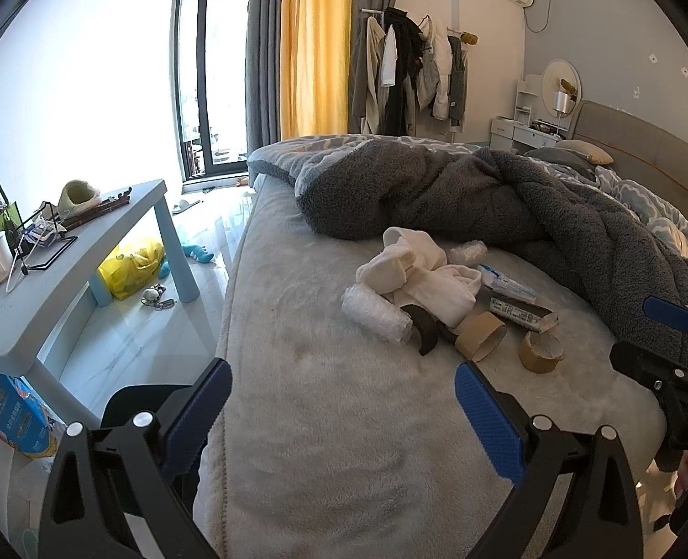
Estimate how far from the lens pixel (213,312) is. Approximately 89.4 centimetres.
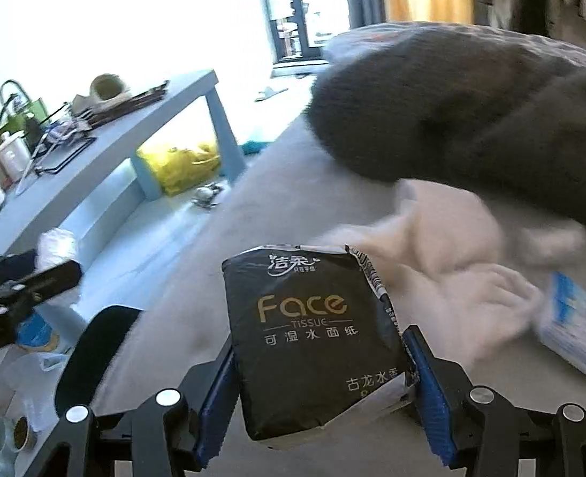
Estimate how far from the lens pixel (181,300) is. Approximately 23.9 centimetres.
